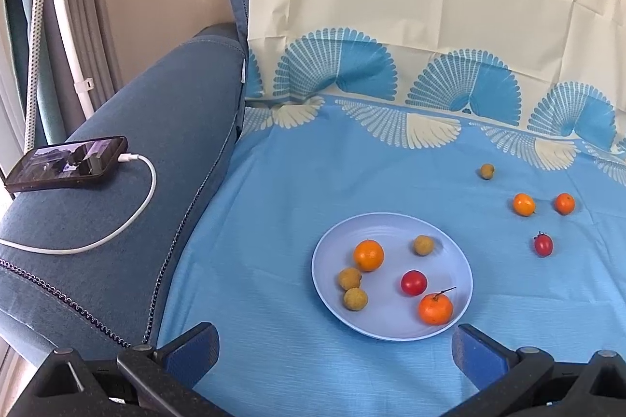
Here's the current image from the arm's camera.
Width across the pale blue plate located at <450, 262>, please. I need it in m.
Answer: Around 0.198 m.
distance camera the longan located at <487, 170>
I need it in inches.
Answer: Around 23.5 in.
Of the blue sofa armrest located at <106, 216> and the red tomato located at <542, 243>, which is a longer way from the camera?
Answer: The red tomato.
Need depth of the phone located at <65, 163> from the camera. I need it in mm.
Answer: Around 303 mm.
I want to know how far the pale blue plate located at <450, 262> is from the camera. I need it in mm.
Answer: Around 455 mm.
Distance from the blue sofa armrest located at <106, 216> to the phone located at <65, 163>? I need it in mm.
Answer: Around 95 mm.
